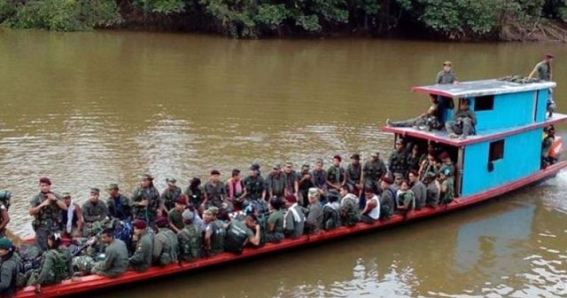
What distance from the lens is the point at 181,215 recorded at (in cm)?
1241

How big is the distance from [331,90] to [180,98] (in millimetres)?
6325

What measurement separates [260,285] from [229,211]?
180cm

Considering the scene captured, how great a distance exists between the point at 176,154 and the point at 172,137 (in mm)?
1860

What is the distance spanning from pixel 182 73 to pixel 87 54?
21.3ft

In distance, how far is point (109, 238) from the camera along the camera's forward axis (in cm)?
1112

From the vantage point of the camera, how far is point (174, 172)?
1797 centimetres

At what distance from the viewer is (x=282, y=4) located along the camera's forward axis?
47.0 meters

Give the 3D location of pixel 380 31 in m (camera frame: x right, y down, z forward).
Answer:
(6.79, -8.21, 50.94)

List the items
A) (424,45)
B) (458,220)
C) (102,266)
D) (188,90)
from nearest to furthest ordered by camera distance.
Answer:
1. (102,266)
2. (458,220)
3. (188,90)
4. (424,45)

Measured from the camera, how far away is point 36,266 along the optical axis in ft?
35.9

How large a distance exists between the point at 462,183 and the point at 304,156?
5099 millimetres

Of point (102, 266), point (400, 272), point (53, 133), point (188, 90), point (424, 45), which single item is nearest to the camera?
point (102, 266)

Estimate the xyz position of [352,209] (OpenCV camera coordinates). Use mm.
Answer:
(1322, 1169, 14023)

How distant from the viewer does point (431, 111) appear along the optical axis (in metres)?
16.8

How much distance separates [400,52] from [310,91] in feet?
48.0

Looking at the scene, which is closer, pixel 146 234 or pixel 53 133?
pixel 146 234

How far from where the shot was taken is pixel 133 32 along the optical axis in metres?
44.8

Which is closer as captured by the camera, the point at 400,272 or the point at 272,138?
the point at 400,272

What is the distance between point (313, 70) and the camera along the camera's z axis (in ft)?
111

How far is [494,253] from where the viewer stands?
14.4m

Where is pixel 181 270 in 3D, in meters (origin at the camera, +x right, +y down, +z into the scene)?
(-1.69, 2.01, 12.02)
